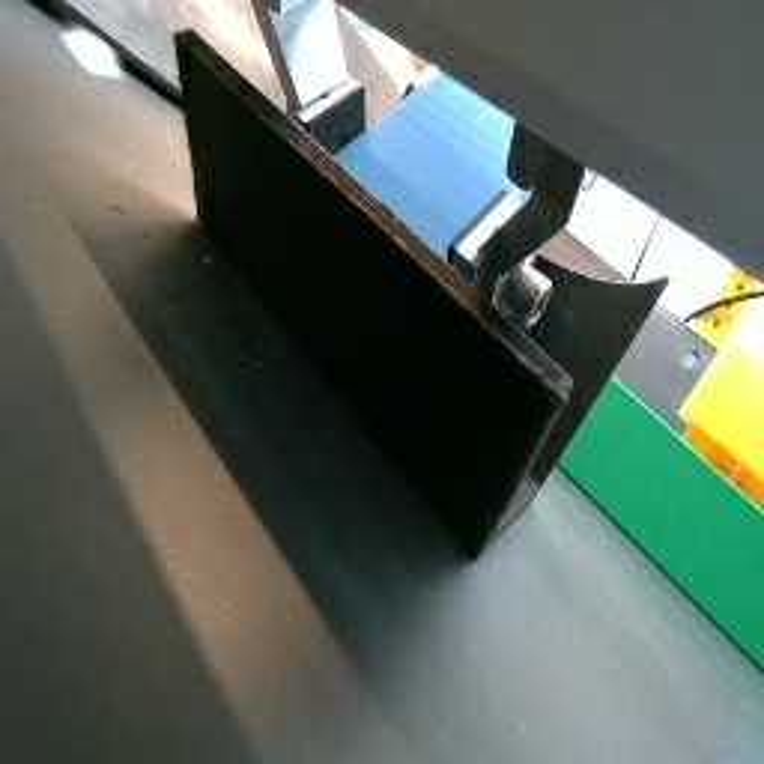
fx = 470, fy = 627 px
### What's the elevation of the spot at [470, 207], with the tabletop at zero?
0.049m

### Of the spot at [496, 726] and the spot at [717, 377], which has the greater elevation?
the spot at [717, 377]

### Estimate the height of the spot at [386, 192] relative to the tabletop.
0.040m

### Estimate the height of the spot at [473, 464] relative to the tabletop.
0.015m

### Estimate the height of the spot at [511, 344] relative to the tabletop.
0.035m

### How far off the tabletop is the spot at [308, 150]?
0.036m

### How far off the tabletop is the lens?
0.038m

